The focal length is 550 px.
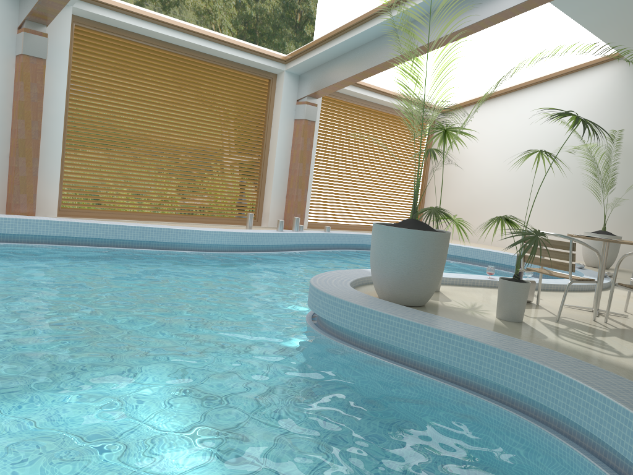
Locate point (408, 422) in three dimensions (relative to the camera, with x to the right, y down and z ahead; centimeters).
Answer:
(47, 95, 282)

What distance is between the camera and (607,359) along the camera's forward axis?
11.6 feet

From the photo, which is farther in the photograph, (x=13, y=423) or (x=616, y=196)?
(x=616, y=196)

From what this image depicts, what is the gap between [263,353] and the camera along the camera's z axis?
3679mm

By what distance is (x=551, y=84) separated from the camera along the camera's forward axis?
12178mm

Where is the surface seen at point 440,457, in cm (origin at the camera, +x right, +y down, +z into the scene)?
(56, 99, 247)

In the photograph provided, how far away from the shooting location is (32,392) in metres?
2.66

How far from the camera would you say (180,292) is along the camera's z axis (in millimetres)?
5280

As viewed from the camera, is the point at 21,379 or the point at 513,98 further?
the point at 513,98

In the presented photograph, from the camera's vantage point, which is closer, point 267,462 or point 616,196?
point 267,462

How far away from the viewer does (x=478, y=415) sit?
9.89ft

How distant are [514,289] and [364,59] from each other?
634cm

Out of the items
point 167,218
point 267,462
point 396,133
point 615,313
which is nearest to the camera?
point 267,462

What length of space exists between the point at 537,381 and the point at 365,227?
1019 centimetres

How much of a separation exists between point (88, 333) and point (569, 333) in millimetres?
3508

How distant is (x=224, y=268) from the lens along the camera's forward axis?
22.9 ft

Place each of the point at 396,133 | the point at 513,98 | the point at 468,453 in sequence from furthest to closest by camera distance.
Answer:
1. the point at 396,133
2. the point at 513,98
3. the point at 468,453

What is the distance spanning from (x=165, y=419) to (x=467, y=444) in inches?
56.7

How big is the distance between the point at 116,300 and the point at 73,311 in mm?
502

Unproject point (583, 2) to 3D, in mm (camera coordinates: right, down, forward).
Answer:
(4154, -3654, 8517)

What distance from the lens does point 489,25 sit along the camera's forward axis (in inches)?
319

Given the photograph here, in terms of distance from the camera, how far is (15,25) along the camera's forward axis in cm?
741

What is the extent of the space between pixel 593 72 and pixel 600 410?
35.8 feet
